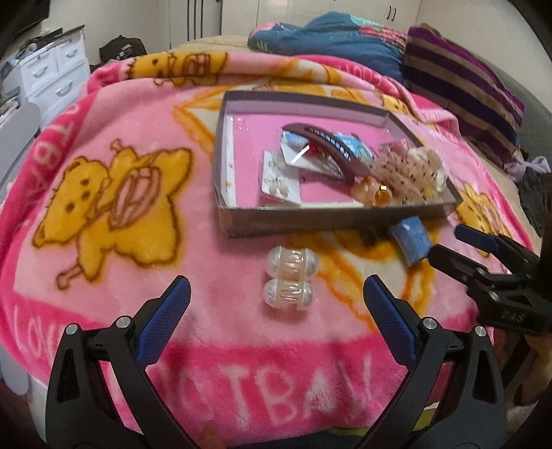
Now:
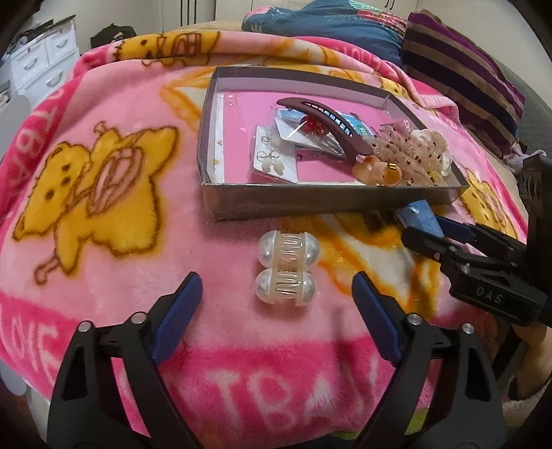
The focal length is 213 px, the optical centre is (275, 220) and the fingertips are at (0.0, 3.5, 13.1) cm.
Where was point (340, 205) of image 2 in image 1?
[339, 223]
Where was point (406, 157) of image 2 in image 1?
[401, 177]
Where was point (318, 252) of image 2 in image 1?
[317, 265]
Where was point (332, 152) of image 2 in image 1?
[332, 174]
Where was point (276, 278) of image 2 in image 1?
[281, 286]
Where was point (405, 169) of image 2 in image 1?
[400, 188]
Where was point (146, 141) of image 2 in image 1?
[162, 162]
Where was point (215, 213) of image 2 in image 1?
[228, 231]
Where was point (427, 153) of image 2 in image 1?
[421, 172]
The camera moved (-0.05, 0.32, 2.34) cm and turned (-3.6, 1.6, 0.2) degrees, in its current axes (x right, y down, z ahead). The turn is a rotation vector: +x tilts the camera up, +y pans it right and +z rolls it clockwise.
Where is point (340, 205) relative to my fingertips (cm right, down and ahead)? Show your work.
Same point in image 1: (339, 223)
Lens distortion: small
With the camera's turn undone = (339, 223) rotated by (3.6, -1.6, -0.2) degrees = (333, 209)
Parallax in x = 333 − 340 = -7 px, too small to triangulate
Depth ≈ 15.9 cm
Right of the camera = (x − centre x) × depth ÷ focal length = (340 − 275) × 15.9 ÷ 213 = 4.9 cm
Down from the camera = (y − centre y) × depth ÷ focal length = (205 − 220) × 15.9 ÷ 213 = -1.1 cm
Offset = (right, down, depth) − fingertips = (4.9, -1.1, 15.9) − (0.0, 3.5, 13.1) = (4.9, -4.6, 2.8) cm
Between the fingers? no
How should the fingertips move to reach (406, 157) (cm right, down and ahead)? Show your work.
Same point in image 1: (401, 177)
Lens distortion: too large to triangulate
Depth ≈ 18.3 cm
Right of the camera ≈ 13.5 cm
Down from the camera ≈ -6.5 cm
Offset = (right, down, depth) − fingertips = (13.5, -6.5, 18.3) − (0.0, 3.5, 13.1) = (13.5, -10.0, 5.2) cm
Between the fingers? no
